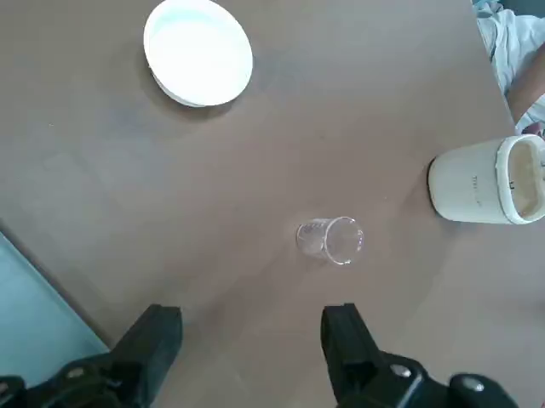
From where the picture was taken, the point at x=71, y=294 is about 13.1 inches away.
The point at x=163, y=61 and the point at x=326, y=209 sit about 11.1 inches from each other.
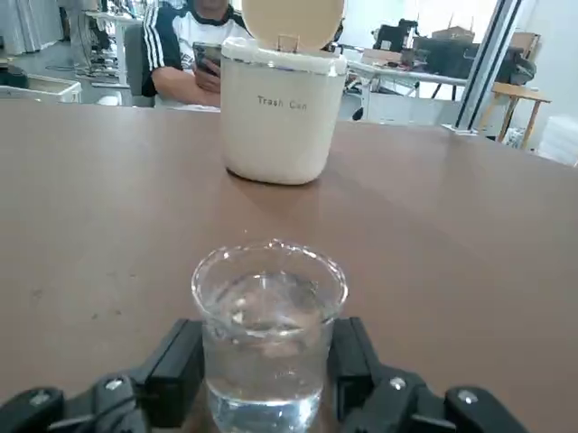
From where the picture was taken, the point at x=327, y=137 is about 15.0 inches away.
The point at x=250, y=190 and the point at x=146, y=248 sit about 5.5 inches from each other.
